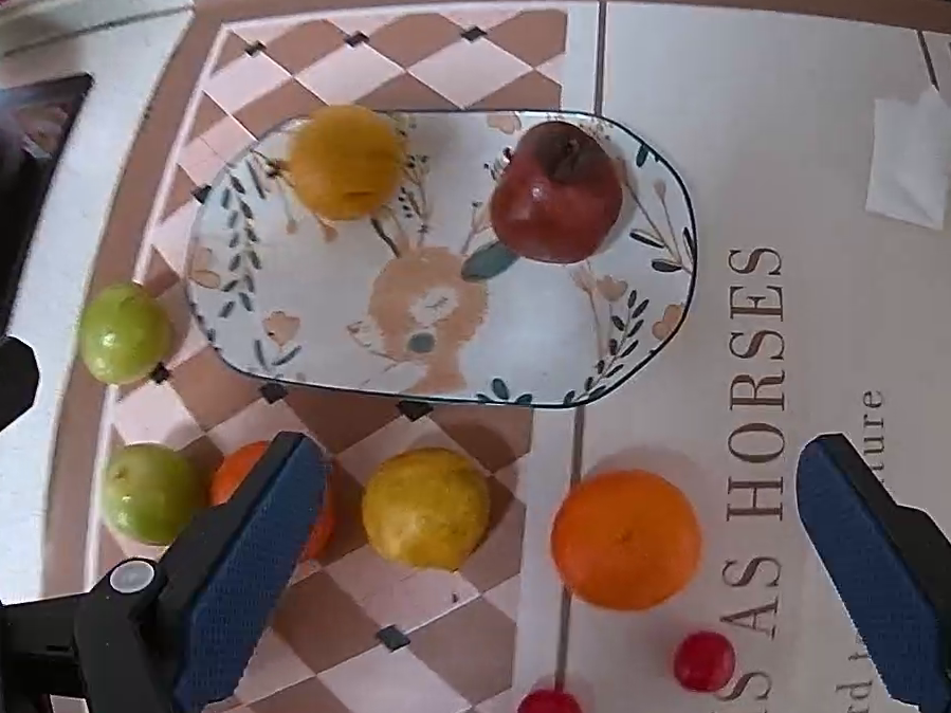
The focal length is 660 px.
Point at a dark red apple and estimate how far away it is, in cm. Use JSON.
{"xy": [553, 208], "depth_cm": 29.3}
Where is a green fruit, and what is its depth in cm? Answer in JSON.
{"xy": [153, 491], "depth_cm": 26.3}
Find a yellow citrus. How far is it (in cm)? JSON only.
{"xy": [424, 500], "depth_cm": 25.2}
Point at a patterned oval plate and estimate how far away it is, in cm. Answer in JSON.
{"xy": [413, 299], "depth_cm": 33.6}
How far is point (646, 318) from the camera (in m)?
0.31
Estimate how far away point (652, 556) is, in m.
0.24
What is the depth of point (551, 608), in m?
0.28
